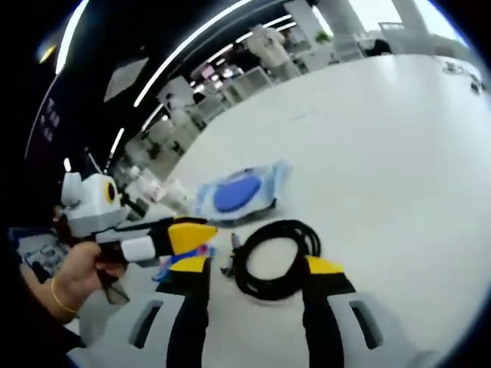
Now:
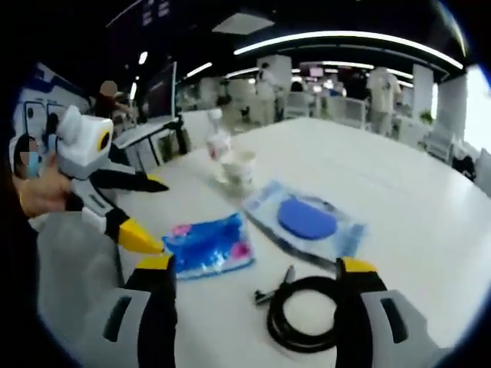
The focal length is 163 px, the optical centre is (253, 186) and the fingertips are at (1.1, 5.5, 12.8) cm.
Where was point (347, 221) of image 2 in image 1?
[267, 170]
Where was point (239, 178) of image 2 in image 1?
[176, 201]
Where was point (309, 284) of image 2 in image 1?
[254, 238]
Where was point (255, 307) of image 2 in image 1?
[228, 280]
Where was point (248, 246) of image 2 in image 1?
[205, 242]
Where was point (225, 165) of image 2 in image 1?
[161, 201]
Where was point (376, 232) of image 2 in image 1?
[297, 162]
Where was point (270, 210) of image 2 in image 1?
[209, 206]
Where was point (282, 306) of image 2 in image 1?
[246, 268]
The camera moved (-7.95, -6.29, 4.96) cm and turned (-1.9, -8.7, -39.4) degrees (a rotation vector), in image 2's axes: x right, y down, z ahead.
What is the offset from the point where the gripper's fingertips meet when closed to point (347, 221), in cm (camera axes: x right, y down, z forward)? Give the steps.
Match in image 1: (267, 170)
Lens distortion: too large to triangulate
Estimated depth ≈ 24.5 cm
Right of the camera ≈ 16.3 cm
Down from the camera ≈ 6.0 cm
From the fingertips = (right, down, depth) - fingertips = (16.3, 6.0, 24.5) - (1.1, 5.5, 12.8) = (15.2, 0.5, 11.7) cm
If I closed now, would that point be between the fingertips? no
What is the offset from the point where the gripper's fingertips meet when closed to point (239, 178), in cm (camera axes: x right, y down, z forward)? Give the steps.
Match in image 1: (176, 201)
Lens distortion: too large to triangulate
Estimated depth ≈ 31.9 cm
Right of the camera = (x - centre x) * depth / focal length = (239 - 253) * 31.9 / 163 = -2.7 cm
Down from the camera = (y - centre y) * depth / focal length = (178 - 186) * 31.9 / 163 = -1.6 cm
From the fingertips = (right, down, depth) - fingertips = (-2.7, -1.6, 31.9) - (1.1, 5.5, 12.8) = (-3.8, -7.1, 19.1) cm
If I closed now, would that point be between the fingertips? no
